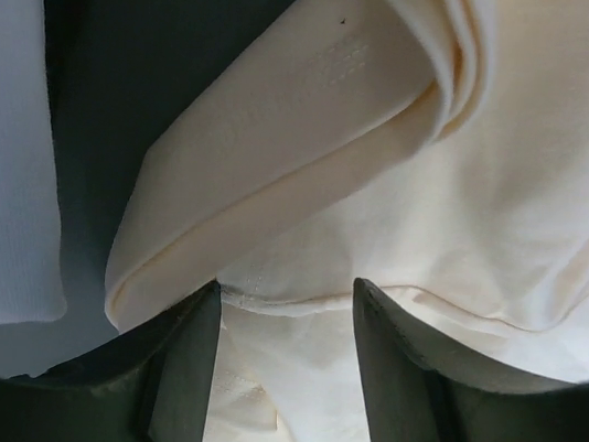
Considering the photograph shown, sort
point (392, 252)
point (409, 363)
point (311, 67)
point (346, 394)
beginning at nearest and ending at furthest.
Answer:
point (409, 363) → point (311, 67) → point (392, 252) → point (346, 394)

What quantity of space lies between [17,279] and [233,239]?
0.049 m

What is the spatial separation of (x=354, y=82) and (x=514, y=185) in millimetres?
61

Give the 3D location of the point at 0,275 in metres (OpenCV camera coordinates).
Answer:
(-0.059, 0.011, 0.083)

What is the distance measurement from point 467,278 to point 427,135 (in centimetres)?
8.1

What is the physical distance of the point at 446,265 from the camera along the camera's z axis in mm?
158

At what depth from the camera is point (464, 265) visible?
15.5cm

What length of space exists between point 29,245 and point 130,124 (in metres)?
0.047

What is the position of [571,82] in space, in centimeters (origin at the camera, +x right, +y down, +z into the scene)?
(6.8, -3.4, 10.8)

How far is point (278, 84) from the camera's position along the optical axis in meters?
0.104

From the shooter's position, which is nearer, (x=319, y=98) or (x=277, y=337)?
(x=319, y=98)

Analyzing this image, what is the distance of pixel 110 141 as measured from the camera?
118 millimetres

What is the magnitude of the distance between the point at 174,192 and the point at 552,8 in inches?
3.95

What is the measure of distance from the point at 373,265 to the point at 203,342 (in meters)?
0.068

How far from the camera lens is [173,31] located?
0.105m

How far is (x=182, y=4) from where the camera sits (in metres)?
0.102

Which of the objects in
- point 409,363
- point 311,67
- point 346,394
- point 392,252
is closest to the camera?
point 409,363

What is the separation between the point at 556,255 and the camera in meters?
0.135

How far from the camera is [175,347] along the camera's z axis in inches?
3.52

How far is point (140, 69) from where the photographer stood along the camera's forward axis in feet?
0.357

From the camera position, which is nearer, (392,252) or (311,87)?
(311,87)

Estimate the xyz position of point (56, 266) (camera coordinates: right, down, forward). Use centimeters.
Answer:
(-5.2, 1.0, 9.2)

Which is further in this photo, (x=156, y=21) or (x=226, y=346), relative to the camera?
(x=226, y=346)
